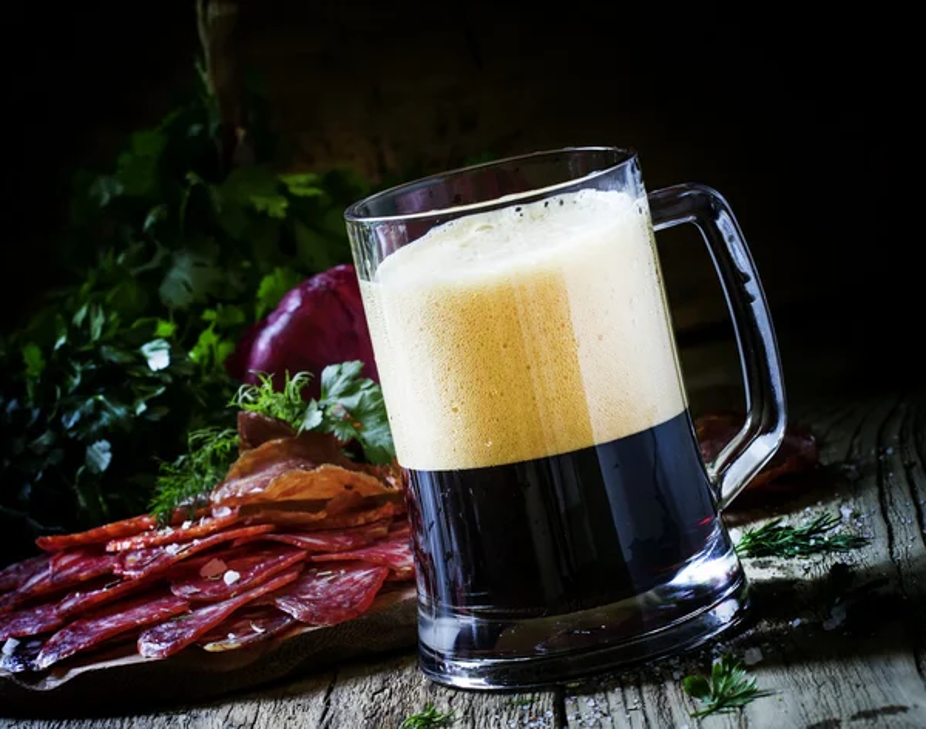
the depth at the beer mug? Roughly is fine. Tell me briefly.
Answer: The camera depth at the beer mug is 54 centimeters.
the depth at the dill sprig @ (797, 539)? Roughly is fine. Tell me briefly.
Answer: The camera depth at the dill sprig @ (797, 539) is 63 centimeters.
the depth at the beer foam head @ (525, 332)? Roughly is fine. Use a full sentence.
Answer: The camera depth at the beer foam head @ (525, 332) is 54 centimeters.
the depth at the glass mug handle? Roughly is fine. Use a full sentence.
Answer: The camera depth at the glass mug handle is 59 centimeters.
